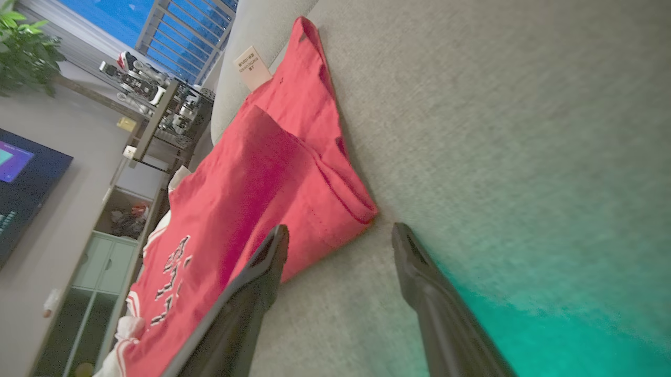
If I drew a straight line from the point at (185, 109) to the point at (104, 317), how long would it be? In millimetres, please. 1889 millimetres
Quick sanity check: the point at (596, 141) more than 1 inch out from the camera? yes
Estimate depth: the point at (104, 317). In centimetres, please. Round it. 175 centimetres
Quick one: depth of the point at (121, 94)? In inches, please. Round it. 90 inches
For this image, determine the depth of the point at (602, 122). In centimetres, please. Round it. 7 centimetres
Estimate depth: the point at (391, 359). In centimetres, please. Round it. 9 centimetres
